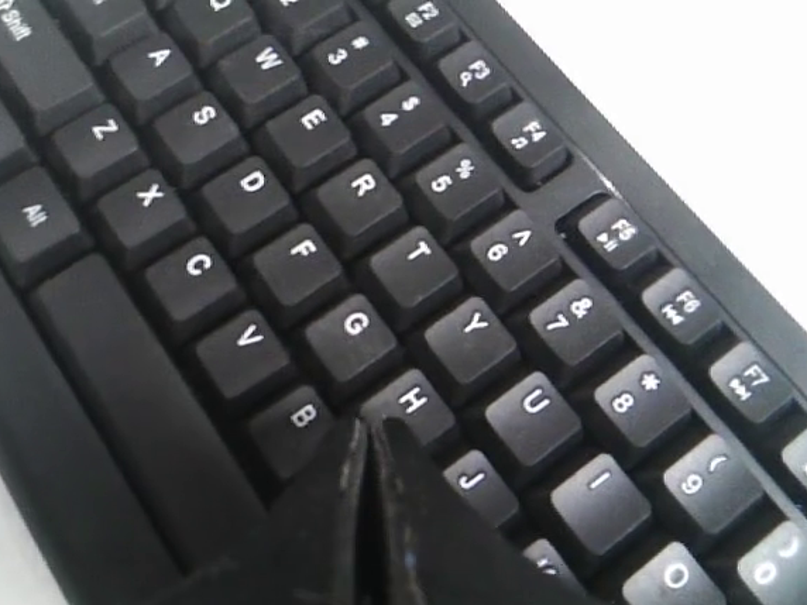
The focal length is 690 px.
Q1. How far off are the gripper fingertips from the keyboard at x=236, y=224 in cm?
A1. 6.2 centimetres

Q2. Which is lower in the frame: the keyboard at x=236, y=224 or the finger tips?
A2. the finger tips

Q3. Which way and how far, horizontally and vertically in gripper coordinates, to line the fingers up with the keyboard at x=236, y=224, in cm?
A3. left by 2.6 centimetres / up by 4.1 centimetres

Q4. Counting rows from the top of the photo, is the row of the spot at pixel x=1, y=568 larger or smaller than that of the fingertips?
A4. larger

